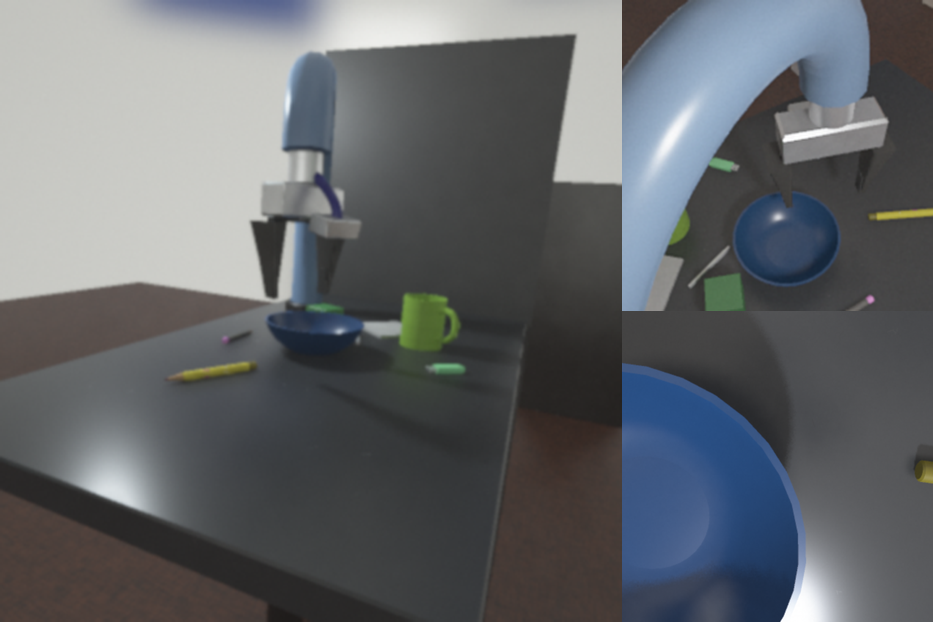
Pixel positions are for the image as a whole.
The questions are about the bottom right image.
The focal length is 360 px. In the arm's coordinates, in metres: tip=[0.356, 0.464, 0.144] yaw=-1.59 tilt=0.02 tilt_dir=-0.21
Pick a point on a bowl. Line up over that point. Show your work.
Bowl: at (661, 497)
Going straight down, the gripper lands at: (764, 491)
Error right in the image ≈ -0.052 m
Error up in the image ≈ -0.010 m
Image right, in the arm's axes = (cos(yaw), sin(yaw)) = (cos(-1.59), sin(-1.59)) = (-0.019, -1.000)
Image up, in the arm's axes = (-sin(yaw), cos(yaw)) = (1.000, -0.019)
Move = error right × image right + error up × image up = -0.052 × (-0.019, -1.000) + (-0.010) × (1.000, -0.019) = (-0.009, 0.052) m
New position = tip + move = (0.356, 0.464) + (-0.009, 0.052) = (0.347, 0.516) m
Length of the move = √((-0.009)² + 0.052²) = 0.053 m
Lined up already (within 0.02 m)? 0.053 ≥ 0.02, so no
